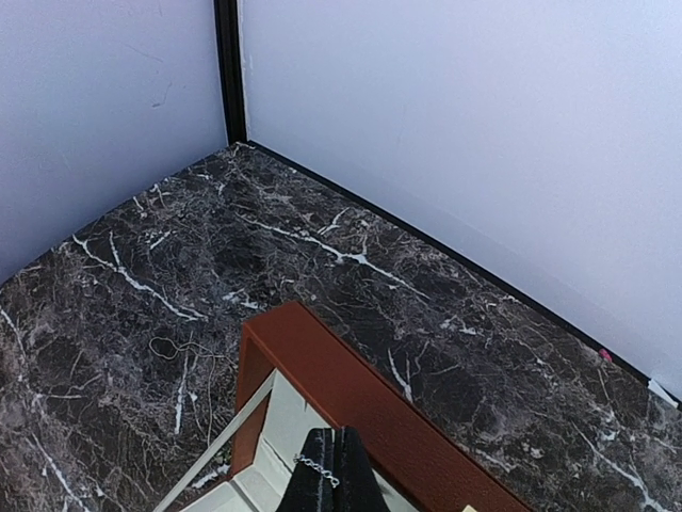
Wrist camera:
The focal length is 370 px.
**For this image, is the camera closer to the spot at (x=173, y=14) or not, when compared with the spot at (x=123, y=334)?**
no

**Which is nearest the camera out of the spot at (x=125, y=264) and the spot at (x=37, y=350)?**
The spot at (x=37, y=350) is nearer the lens.

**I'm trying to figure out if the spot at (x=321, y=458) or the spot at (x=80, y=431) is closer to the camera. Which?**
The spot at (x=321, y=458) is closer to the camera.

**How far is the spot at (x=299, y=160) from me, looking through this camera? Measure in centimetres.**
The spot at (x=299, y=160) sits about 62.9 cm away.

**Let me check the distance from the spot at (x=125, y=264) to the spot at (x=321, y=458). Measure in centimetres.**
The distance is about 45.4 cm.

